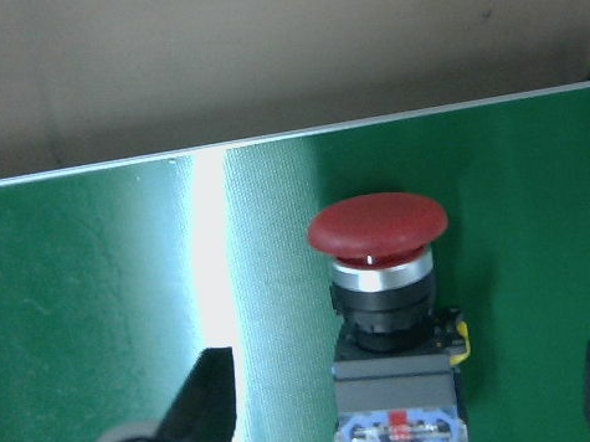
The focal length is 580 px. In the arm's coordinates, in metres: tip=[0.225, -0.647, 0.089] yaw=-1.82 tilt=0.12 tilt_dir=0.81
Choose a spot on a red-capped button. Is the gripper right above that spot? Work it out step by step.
Red-capped button: pixel (381, 229)
Where the gripper would land: (406, 356)
Offset right in the image: about -0.006 m
Offset up in the image: about 0.036 m
Image right, in the arm's axes = (cos(yaw), sin(yaw)) = (cos(-1.82), sin(-1.82)) = (-0.247, -0.969)
Image up, in the arm's axes = (-sin(yaw), cos(yaw)) = (0.969, -0.247)
Move = offset right * image right + offset up * image up = -0.006 * (-0.247, -0.969) + 0.036 * (0.969, -0.247) = (0.036, -0.003) m
New position = tip + move = (0.225, -0.647) + (0.036, -0.003) = (0.261, -0.650) m
Distance to move = sqrt(0.036^2 + (-0.003)^2) = 0.036 m
Lined up (within 0.02 m)? 0.036 >= 0.02, so no
